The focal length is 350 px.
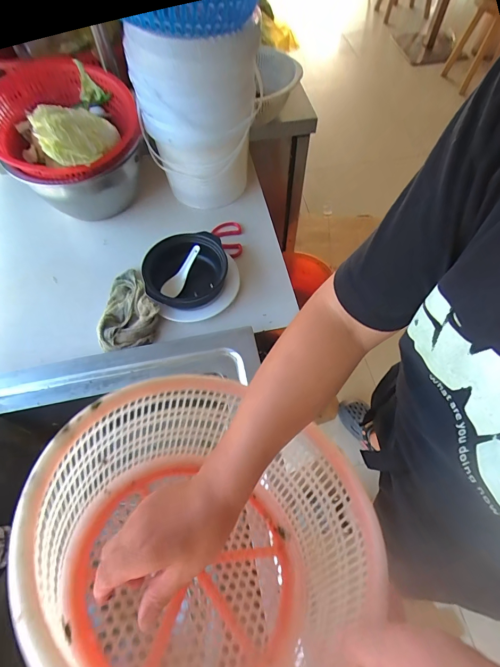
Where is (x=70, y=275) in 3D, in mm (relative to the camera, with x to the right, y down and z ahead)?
(-393, -126, 774)

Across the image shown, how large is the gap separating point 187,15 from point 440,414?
0.614 meters

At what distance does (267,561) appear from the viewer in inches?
15.95

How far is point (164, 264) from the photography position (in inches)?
28.11

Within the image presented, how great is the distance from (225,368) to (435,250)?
421 millimetres

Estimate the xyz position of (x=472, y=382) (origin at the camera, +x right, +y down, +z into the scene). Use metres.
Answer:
(0.169, 0.038, 0.270)

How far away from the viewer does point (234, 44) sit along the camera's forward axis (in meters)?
0.567

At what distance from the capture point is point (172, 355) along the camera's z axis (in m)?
0.627

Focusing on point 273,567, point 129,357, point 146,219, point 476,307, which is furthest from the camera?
point 146,219

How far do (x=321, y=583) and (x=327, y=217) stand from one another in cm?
161.2

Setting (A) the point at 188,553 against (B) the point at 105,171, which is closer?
(A) the point at 188,553

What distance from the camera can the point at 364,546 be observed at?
33.3 cm

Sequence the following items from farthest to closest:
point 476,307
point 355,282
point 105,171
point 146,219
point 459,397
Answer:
point 146,219 → point 105,171 → point 355,282 → point 459,397 → point 476,307

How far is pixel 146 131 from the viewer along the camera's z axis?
0.743 meters

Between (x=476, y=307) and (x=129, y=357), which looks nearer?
(x=476, y=307)

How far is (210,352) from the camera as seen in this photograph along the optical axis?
0.629 m

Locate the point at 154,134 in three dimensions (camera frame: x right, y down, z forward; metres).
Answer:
(-0.190, -0.396, 0.702)

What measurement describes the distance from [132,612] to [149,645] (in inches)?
1.21

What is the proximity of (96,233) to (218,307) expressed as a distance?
0.340 meters

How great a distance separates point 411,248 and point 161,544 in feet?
1.056

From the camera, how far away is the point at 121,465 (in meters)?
0.416

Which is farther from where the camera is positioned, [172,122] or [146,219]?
[146,219]

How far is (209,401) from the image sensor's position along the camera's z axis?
444 mm
